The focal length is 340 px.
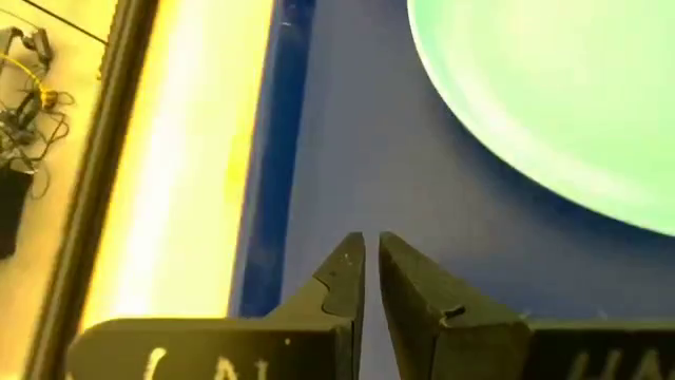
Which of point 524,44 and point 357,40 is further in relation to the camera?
point 357,40

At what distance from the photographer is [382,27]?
20.6 centimetres

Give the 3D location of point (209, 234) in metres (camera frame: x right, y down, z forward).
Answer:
(-0.083, 0.026, 0.216)

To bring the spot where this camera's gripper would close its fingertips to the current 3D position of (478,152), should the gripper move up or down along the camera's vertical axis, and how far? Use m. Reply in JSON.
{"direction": "up", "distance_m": 0.040}

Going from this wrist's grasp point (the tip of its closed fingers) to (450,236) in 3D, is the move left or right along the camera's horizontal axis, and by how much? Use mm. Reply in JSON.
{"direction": "right", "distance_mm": 43}

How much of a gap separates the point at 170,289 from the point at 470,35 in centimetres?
22.8

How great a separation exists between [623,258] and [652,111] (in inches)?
2.47

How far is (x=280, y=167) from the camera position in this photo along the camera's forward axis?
20.2 centimetres

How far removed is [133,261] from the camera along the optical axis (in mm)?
234

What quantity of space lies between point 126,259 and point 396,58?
22.4 cm

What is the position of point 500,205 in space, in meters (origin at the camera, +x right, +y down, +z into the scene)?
(0.075, 0.005, 0.159)

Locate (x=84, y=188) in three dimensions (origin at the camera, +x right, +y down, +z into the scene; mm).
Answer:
(-197, -4, 261)

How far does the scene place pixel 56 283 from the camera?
0.25 m

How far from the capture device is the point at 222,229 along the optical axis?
0.699 ft

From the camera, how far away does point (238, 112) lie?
232 millimetres

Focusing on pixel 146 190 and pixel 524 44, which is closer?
pixel 524 44

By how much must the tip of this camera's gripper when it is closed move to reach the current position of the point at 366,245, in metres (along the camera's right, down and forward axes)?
(0.004, 0.008, 0.069)

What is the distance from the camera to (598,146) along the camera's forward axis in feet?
0.47

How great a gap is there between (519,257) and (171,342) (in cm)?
15.2

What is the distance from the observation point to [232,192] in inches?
8.56

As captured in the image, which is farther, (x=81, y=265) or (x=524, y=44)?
(x=81, y=265)

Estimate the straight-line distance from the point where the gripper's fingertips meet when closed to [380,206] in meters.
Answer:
0.07

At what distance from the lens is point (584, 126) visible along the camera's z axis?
0.485 ft

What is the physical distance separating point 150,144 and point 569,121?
268mm

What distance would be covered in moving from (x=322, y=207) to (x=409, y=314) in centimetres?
12.3

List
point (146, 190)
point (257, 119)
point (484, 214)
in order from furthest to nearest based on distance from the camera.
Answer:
point (146, 190)
point (257, 119)
point (484, 214)

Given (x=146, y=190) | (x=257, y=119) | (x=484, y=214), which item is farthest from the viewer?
(x=146, y=190)
